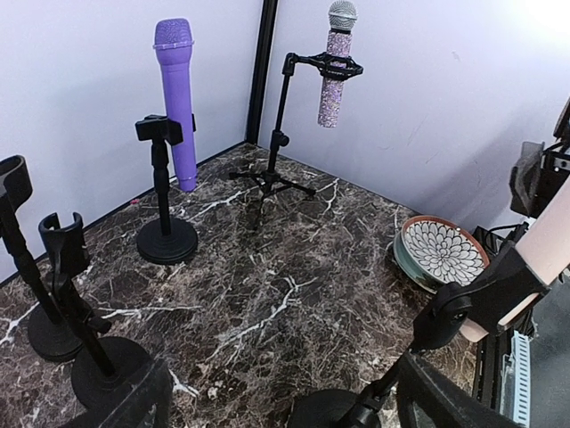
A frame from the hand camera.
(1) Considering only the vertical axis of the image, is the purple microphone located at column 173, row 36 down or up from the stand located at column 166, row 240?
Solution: up
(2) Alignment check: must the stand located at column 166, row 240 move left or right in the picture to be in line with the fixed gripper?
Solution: right
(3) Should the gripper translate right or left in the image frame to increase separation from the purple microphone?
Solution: right
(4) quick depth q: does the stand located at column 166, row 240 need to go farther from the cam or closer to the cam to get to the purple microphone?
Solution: closer
